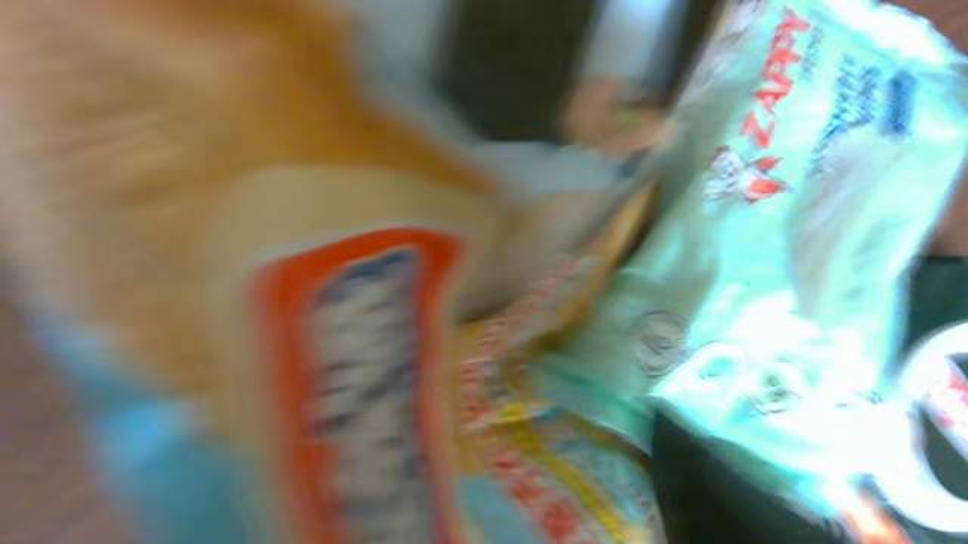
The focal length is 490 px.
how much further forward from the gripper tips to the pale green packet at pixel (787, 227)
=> 3.8 centimeters in the pointing direction.
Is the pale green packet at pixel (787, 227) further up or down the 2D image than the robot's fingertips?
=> In the 2D image, the pale green packet at pixel (787, 227) appears further up.
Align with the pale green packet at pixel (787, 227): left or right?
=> Should be right.
